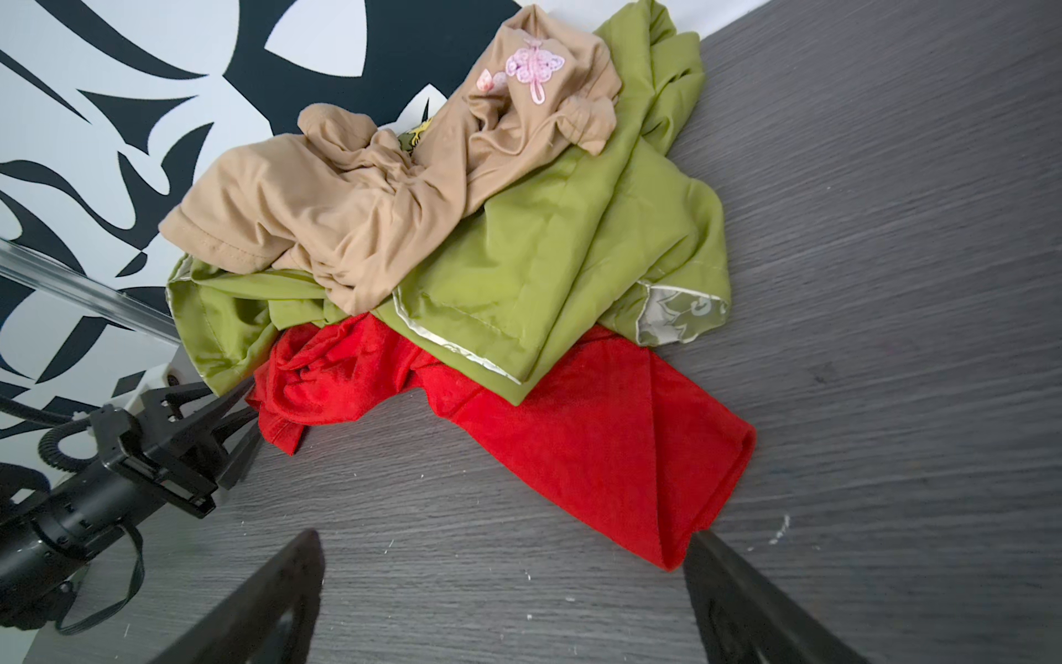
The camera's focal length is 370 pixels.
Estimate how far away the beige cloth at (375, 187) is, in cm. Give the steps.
True size ≈ 26.8 cm
Opposite edges: (226, 270), (610, 59)
Size in pixels = sqrt((610 - 226)^2 + (270 - 59)^2) = 438 px
Depth = focal length * true size / size in pixels = 370 * 26.8 / 438 = 22.6 cm
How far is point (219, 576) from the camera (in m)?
0.299
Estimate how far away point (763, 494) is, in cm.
14.5
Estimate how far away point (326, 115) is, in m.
0.282
